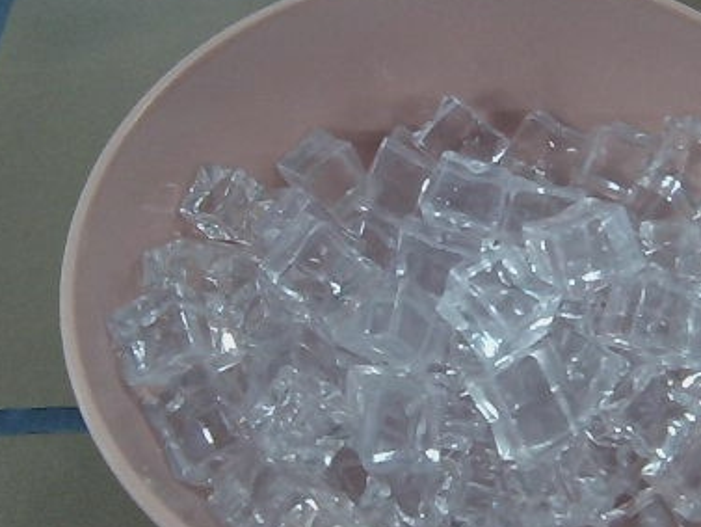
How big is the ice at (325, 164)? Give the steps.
True size ≈ 2.1 cm
Edges: (303, 187), (348, 142)
Size in the image = √((348 − 303)² + (187 − 142)²) = 64 px
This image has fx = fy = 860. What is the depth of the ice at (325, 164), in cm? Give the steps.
Distance = focal length × true size / size in the image = 860 × 2.1 / 64 = 28.2 cm
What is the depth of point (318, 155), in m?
0.277
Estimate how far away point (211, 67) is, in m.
0.253
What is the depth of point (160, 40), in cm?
39.6
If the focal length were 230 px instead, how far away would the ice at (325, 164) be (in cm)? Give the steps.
Distance = focal length × true size / size in the image = 230 × 2.1 / 64 = 7.5 cm
